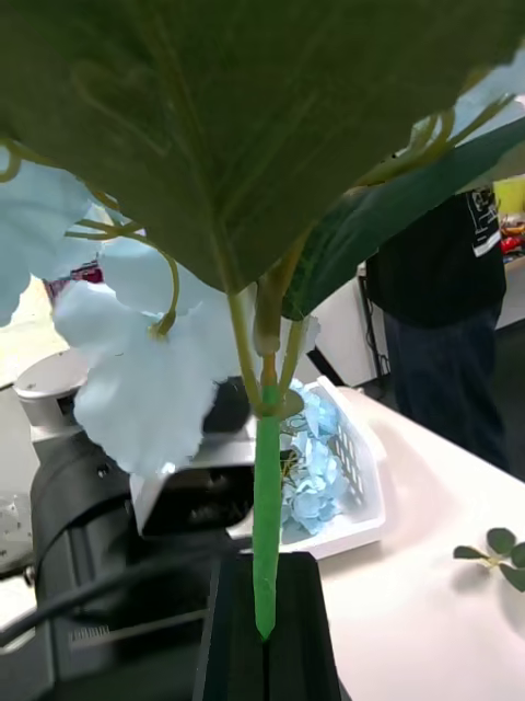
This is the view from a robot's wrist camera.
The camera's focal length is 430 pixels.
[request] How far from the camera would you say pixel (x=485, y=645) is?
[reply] 37.8 cm
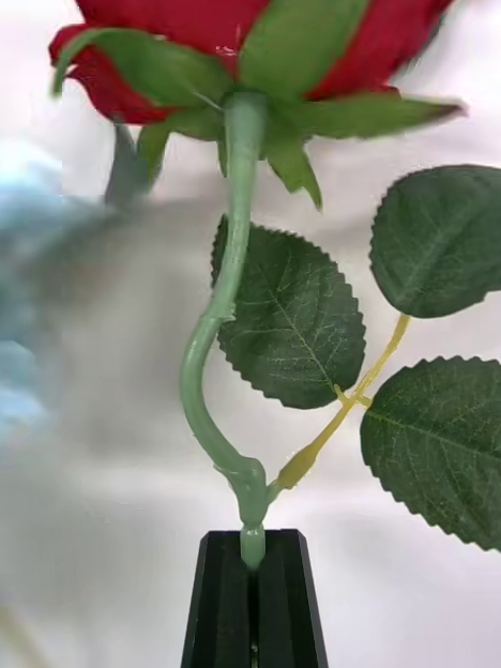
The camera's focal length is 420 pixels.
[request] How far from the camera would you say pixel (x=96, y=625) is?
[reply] 18.8 cm
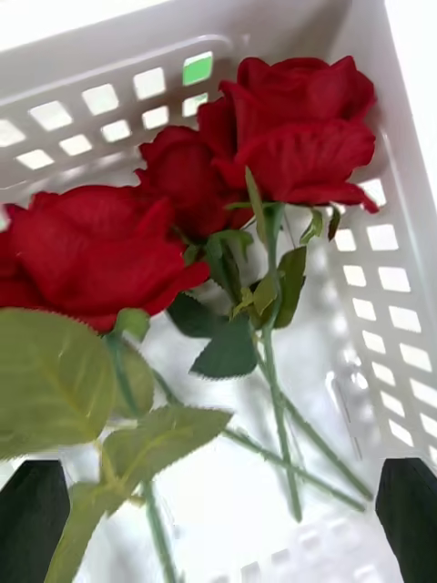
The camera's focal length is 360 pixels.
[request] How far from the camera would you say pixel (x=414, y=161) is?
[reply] 16.4 cm
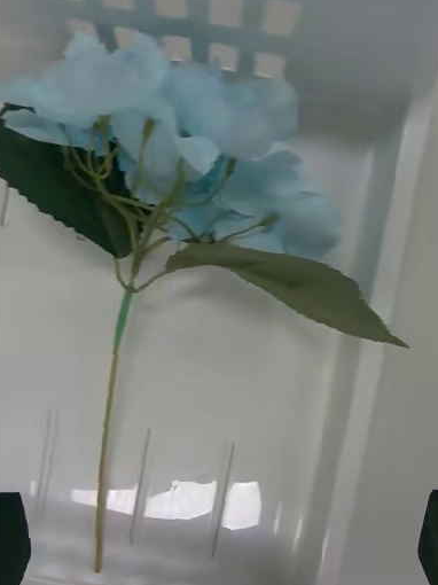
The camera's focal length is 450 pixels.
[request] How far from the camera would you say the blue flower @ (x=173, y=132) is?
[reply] 18.7 cm
